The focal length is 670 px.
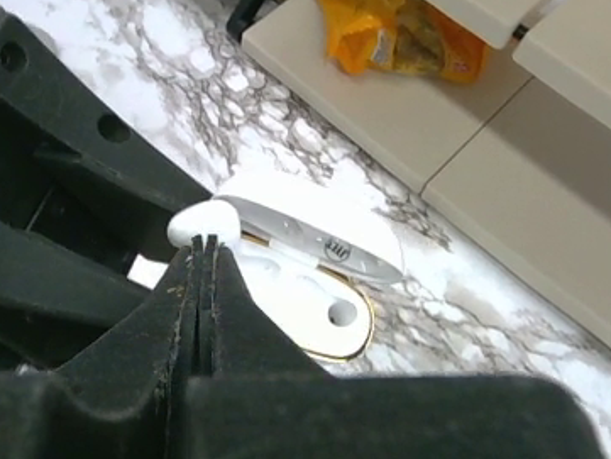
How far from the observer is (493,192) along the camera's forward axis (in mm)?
600

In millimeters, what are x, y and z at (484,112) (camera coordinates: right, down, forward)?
(166, -110, 633)

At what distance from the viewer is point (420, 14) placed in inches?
23.39

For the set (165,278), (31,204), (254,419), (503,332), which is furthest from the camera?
(503,332)

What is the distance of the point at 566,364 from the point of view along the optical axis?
573 millimetres

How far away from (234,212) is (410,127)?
0.47 meters

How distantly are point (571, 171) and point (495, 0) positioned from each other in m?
0.25

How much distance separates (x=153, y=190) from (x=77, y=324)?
1.71 inches

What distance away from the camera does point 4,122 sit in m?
0.17

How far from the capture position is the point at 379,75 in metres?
0.64

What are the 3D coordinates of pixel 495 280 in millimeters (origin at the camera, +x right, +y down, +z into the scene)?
(161, 42, 596)

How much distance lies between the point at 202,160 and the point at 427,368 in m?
0.27

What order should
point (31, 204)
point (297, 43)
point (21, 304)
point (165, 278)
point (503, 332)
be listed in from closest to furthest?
point (165, 278) < point (21, 304) < point (31, 204) < point (503, 332) < point (297, 43)

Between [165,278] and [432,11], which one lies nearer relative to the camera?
[165,278]

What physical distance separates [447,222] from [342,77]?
0.546 feet

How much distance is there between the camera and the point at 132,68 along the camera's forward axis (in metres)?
0.65

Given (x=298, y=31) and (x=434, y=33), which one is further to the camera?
(x=298, y=31)

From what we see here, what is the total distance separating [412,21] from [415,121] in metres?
0.09

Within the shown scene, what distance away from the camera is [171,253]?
0.695 feet

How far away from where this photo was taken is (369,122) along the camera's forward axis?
61.6 cm

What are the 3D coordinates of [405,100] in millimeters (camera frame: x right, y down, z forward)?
(93, -121, 628)

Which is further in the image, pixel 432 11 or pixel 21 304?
pixel 432 11

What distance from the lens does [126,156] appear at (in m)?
0.18
